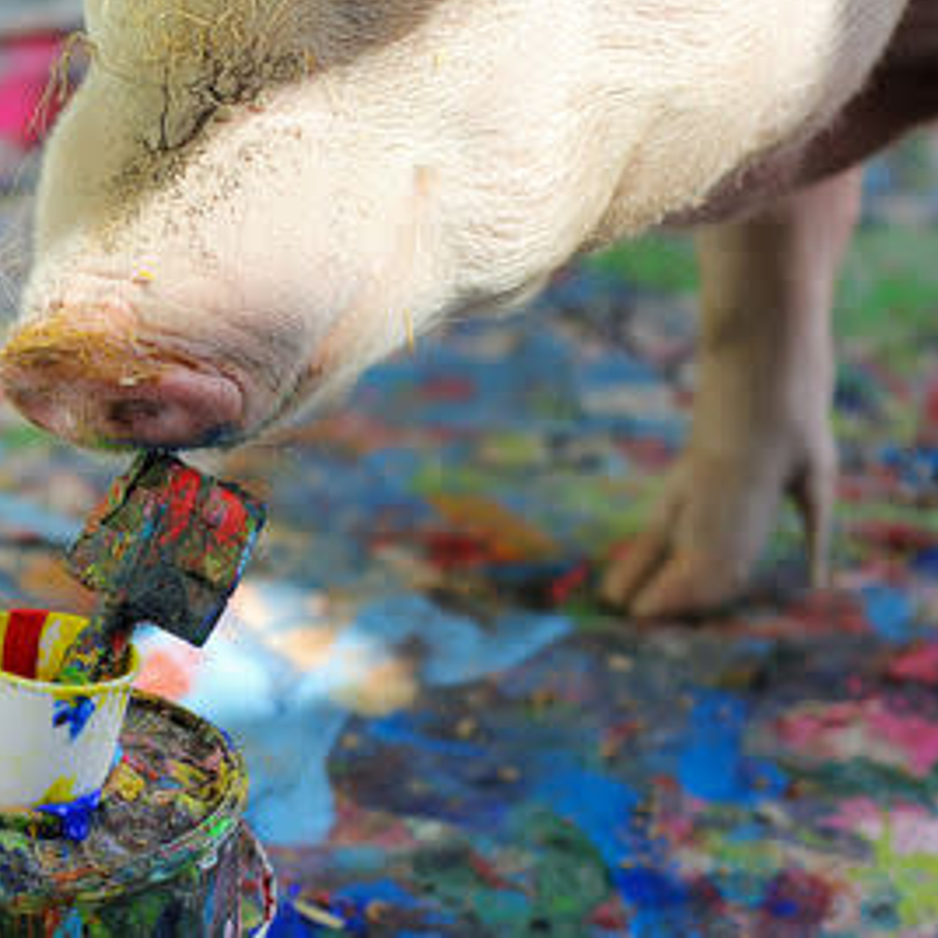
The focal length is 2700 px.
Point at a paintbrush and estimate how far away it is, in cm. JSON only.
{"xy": [159, 561], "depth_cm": 142.5}
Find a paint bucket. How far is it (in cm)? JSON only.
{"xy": [33, 712], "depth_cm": 141.7}
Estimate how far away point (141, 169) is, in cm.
141.6
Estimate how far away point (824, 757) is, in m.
1.862
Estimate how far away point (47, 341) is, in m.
1.366
